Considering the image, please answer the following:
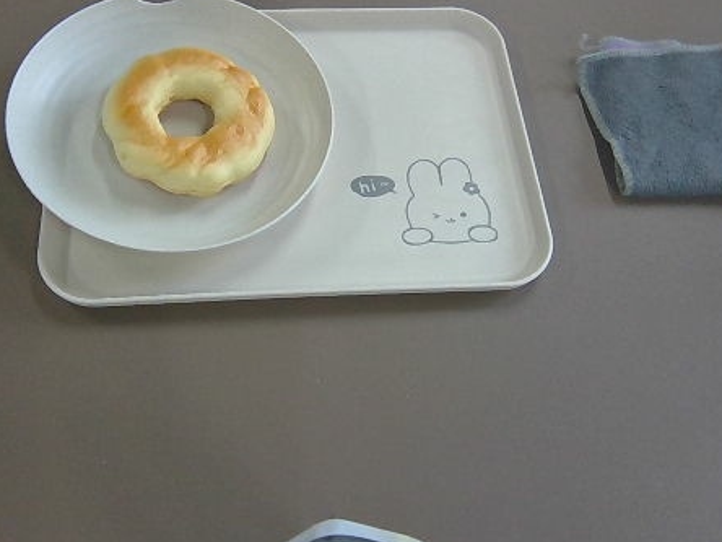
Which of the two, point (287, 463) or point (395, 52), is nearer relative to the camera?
point (287, 463)

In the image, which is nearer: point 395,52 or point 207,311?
point 207,311

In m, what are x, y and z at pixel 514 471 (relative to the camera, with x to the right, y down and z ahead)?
(0.082, 0.107, 0.417)

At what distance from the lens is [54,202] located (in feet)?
1.375

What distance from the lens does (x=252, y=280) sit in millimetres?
444

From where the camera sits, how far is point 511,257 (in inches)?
18.58

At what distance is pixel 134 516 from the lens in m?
0.383

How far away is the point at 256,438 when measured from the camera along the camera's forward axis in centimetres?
40.8

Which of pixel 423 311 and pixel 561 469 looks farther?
pixel 423 311

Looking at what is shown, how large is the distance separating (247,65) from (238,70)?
37 mm

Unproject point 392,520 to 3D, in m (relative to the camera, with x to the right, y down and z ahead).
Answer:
(0.016, 0.129, 0.398)

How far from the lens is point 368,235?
0.468 metres

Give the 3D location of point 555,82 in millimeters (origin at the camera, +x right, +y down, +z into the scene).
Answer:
(136, -133, 540)

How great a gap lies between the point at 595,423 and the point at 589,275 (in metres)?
0.092

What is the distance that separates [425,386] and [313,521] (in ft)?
0.317

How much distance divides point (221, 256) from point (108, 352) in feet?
0.282

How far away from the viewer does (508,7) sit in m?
0.567

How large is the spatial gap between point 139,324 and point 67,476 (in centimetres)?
9.0

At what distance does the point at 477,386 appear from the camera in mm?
436

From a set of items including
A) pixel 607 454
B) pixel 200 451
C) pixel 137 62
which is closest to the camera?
pixel 200 451

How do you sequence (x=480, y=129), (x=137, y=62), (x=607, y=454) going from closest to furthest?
1. (x=607, y=454)
2. (x=137, y=62)
3. (x=480, y=129)

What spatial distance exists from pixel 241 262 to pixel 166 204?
5.9 cm

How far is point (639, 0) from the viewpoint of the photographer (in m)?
0.583
